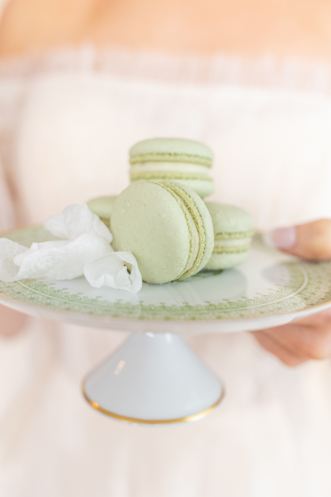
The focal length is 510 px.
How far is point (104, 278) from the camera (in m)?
0.21
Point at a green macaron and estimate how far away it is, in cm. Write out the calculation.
Position in the image: (163, 230)
Opposite edges: (123, 190), (202, 268)
Size in the image = √((202 - 123)² + (268 - 190)²) = 111 px
Real size ≈ 4.8 cm
Distance from the camera = focal length × real size / size in the image = 510 × 4.8 / 111 = 22.1 cm
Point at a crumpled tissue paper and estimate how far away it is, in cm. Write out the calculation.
Position in the image: (114, 272)
Opposite edges: (84, 269), (141, 275)
Size in the image = √((141 - 84)² + (275 - 269)²) = 57 px
Real size ≈ 2.4 cm
Distance from the camera = focal length × real size / size in the image = 510 × 2.4 / 57 = 21.5 cm
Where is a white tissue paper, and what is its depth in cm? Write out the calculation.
Position in the image: (77, 223)
Opposite edges: (46, 220), (107, 228)
Size in the image = √((107 - 46)² + (228 - 220)²) = 62 px
Real size ≈ 2.9 cm
Distance from the camera = focal length × real size / size in the image = 510 × 2.9 / 62 = 23.9 cm
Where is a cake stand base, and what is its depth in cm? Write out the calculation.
Position in the image: (153, 381)
Opposite edges: (84, 381), (221, 383)
Size in the image = √((221 - 84)² + (383 - 381)²) = 137 px
Real size ≈ 7.1 cm
Distance from the camera = focal length × real size / size in the image = 510 × 7.1 / 137 = 26.4 cm
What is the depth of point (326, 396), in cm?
34.9
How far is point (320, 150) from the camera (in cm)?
34.1
